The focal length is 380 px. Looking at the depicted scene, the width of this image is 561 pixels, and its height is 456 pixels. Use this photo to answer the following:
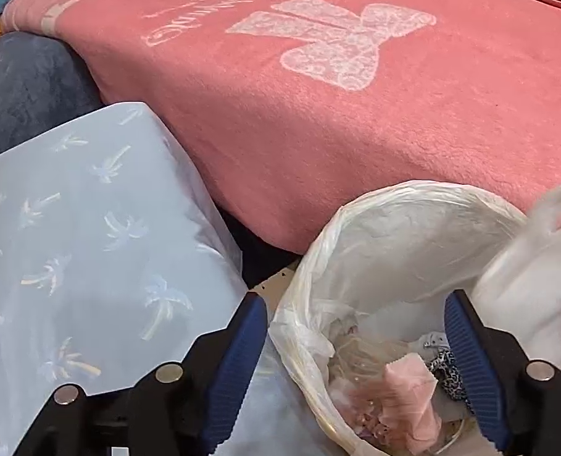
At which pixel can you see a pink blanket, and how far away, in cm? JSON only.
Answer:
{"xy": [411, 118], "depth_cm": 33.1}

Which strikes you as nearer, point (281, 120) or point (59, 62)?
point (281, 120)

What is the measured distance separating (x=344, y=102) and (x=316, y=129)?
38 millimetres

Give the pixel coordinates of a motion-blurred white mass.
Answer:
[547,272]

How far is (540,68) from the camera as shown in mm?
394

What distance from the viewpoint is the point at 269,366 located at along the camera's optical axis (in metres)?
0.240

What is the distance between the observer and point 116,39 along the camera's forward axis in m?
0.482

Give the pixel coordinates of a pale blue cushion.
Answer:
[28,266]

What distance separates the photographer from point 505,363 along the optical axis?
7.6 cm

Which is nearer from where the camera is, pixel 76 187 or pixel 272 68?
pixel 76 187

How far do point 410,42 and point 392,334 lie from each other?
1.225 feet

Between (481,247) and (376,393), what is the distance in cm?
17.9

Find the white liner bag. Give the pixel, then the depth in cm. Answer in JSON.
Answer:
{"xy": [324, 254], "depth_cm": 27.4}

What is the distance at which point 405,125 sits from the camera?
324 millimetres

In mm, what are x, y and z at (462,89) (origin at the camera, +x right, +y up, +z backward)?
(196, 152, -361)

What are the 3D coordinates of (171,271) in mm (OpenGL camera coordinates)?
(-86, -34, -288)

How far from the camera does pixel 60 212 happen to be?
1.078 feet

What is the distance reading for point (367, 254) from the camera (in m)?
0.348

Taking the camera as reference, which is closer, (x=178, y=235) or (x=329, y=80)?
(x=178, y=235)

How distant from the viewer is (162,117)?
50.8 centimetres

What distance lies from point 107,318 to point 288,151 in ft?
0.806
